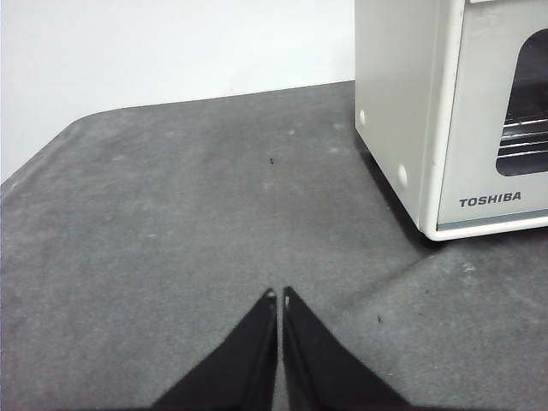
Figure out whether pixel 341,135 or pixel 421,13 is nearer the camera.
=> Pixel 421,13 is closer.
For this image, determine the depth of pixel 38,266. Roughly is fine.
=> Depth: 344 mm.
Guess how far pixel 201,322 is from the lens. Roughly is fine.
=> Close to 270 mm.
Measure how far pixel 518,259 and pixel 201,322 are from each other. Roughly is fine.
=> About 233 mm, straight-line.
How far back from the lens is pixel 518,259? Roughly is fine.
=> Estimated at 287 mm.
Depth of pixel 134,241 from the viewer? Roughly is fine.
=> Its depth is about 360 mm.
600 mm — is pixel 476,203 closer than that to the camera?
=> Yes.
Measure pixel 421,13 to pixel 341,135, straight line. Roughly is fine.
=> Close to 284 mm.
